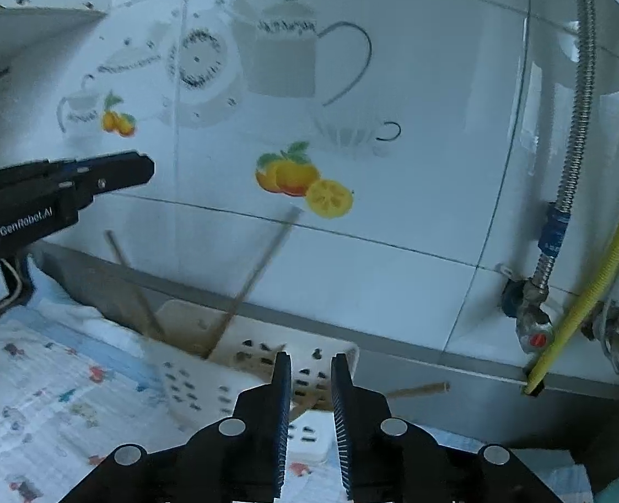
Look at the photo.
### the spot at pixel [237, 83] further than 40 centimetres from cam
No.

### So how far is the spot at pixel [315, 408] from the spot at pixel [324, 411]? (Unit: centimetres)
About 1 centimetre.

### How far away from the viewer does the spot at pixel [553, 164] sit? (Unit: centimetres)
About 24 centimetres.

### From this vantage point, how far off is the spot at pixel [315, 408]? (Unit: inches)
About 11 inches.

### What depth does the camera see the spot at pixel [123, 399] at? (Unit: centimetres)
About 35 centimetres.

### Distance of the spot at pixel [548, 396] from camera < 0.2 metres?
No.

